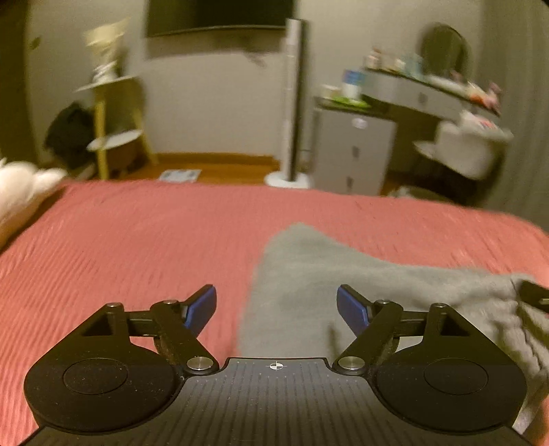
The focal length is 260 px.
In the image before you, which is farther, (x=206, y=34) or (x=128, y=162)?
(x=128, y=162)

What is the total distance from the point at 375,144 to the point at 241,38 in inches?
41.77

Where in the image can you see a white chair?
(470,151)

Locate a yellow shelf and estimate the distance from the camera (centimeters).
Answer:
[101,123], 119.3 centimeters

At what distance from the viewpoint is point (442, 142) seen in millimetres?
1048

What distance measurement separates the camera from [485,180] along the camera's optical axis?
1187 mm

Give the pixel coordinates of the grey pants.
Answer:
(309, 274)

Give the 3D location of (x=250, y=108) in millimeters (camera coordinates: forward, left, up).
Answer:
(1563, 173, 782)

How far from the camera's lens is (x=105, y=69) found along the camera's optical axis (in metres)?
1.07

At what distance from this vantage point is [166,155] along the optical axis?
1.70m

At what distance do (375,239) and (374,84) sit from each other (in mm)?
1209

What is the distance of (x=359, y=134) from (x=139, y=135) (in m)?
1.37

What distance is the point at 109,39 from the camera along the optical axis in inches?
38.79

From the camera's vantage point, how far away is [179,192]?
41.0 cm

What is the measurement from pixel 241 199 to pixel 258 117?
4.532 ft

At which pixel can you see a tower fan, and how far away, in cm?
(293, 103), 128.3 cm

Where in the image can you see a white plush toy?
[21, 185]

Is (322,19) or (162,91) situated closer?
(322,19)

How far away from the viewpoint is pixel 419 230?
368 millimetres

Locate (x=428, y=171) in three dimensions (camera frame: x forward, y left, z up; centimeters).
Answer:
(143.1, -98.2, 36.0)

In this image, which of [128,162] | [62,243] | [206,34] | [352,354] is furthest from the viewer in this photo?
[128,162]

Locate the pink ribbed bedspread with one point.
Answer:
(137, 247)

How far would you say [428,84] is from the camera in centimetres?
103.1
